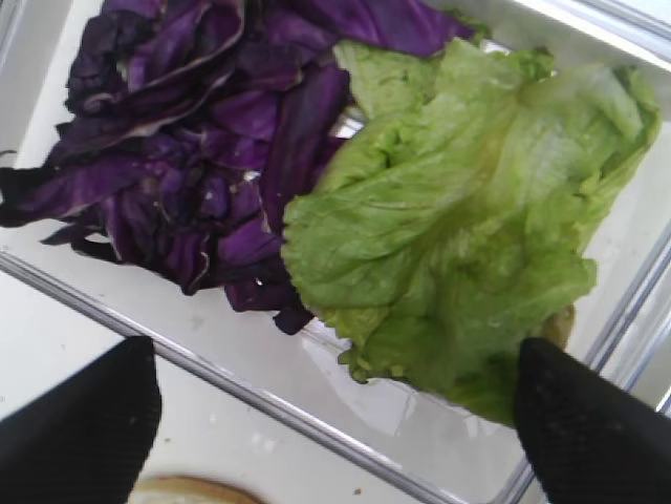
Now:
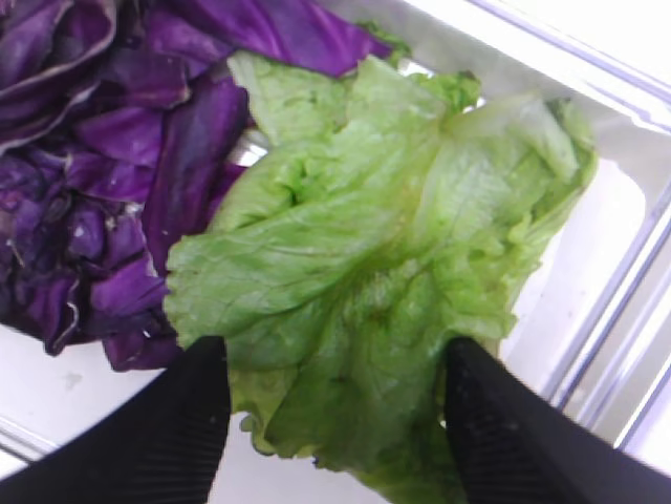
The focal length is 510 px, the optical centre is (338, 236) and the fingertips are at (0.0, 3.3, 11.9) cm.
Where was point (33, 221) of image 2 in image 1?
[176, 185]
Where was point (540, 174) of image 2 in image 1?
[609, 135]
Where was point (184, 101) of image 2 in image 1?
[297, 83]
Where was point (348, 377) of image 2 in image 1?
[433, 316]
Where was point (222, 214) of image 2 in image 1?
[327, 178]
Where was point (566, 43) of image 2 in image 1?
[631, 16]
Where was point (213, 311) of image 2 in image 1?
[320, 257]
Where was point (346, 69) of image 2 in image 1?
[434, 50]
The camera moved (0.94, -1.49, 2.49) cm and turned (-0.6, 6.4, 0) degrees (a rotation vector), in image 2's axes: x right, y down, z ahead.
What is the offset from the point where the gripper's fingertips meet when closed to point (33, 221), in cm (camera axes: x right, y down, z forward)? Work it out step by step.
In image 1: (176, 185)
Lens distortion: small
Corrected for the turn = (176, 185) rotated by (0.6, -6.4, 0) degrees = (110, 177)
Shift in x = 110 − 33 = 77 px
Pixels from centre = 110 − 338 = -228 px
Depth = (focal length × move right − pixels from centre × move ahead) / shift = (510 × 0.94 − (-228) × 2.49) / 77 = (479.4 − (-567.72)) / 77 = 1047.12 / 77 = 13.6 cm
Right of the camera = (x − centre x) × depth / focal length = (33 − 338) × 13.6 / 510 = -8.1 cm
Down from the camera = (y − centre y) × depth / focal length = (221 − 236) × 13.6 / 510 = -0.4 cm
From the fingertips = (right, down, depth) − fingertips = (-8.1, -0.4, 13.6) − (0.0, 3.3, 11.9) = (-8.1, -3.7, 1.7) cm
Between the fingers? no
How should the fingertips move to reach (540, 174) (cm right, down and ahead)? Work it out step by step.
In image 1: (609, 135)
Lens distortion: small
Corrected for the turn = (609, 135) rotated by (0.6, -6.4, 0) degrees = (540, 135)
Shift in y = 135 − 174 = -39 px
Pixels from centre = 135 − 236 = -101 px
Depth = (focal length × move down − pixels from centre × move ahead) / shift = (510 × (-1.49) − (-101) × 2.49) / (-39) = (-759.9 − (-251.49)) / (-39) = -508.41 / (-39) = 13.0 cm
Right of the camera = (x − centre x) × depth / focal length = (540 − 338) × 13.0 / 510 = 5.1 cm
Down from the camera = (y − centre y) × depth / focal length = (174 − 236) × 13.0 / 510 = -1.6 cm
From the fingertips = (right, down, depth) − fingertips = (5.1, -1.6, 13.0) − (0.0, 3.3, 11.9) = (5.1, -4.9, 1.1) cm
Between the fingers? no
